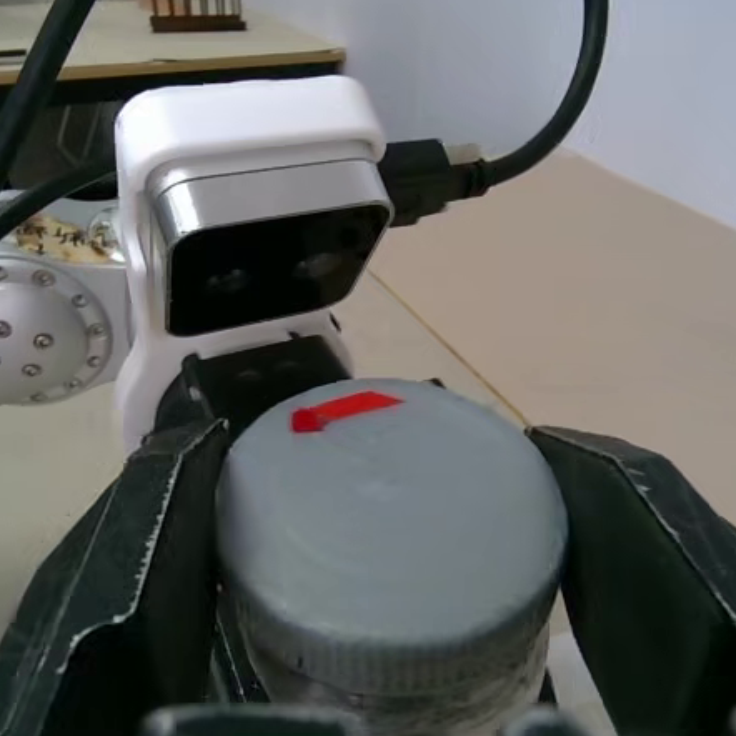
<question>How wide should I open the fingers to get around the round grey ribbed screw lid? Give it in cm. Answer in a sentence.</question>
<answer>The round grey ribbed screw lid measures 4.3 centimetres across.</answer>
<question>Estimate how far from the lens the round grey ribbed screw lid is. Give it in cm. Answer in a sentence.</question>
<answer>The estimated depth of the round grey ribbed screw lid from the camera is 8.2 centimetres.</answer>
